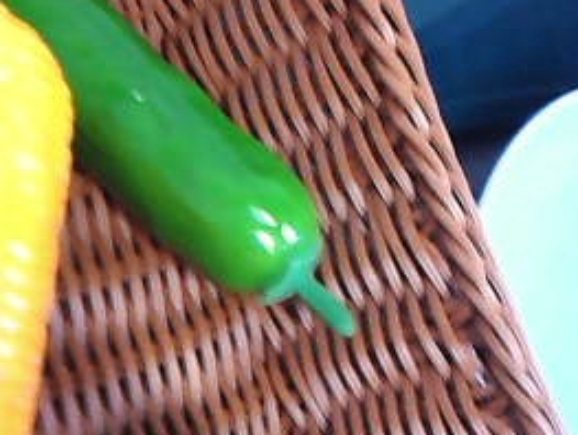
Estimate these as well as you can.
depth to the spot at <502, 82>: 13.5 in
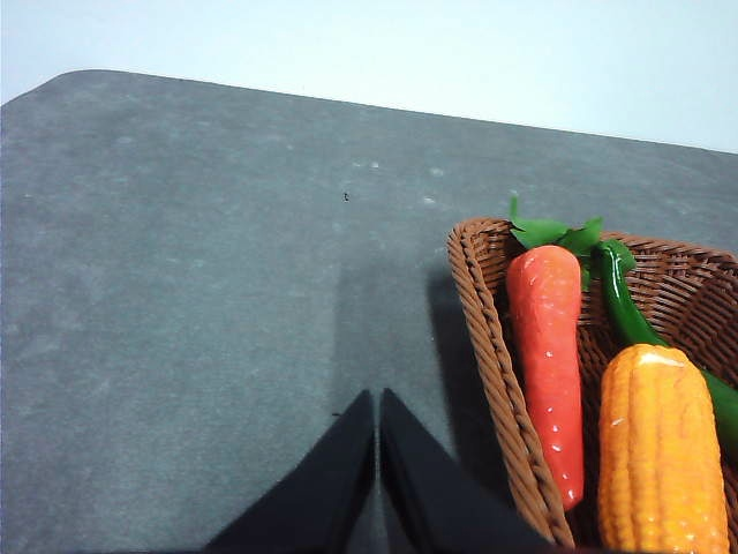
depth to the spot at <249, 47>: 26.5 in
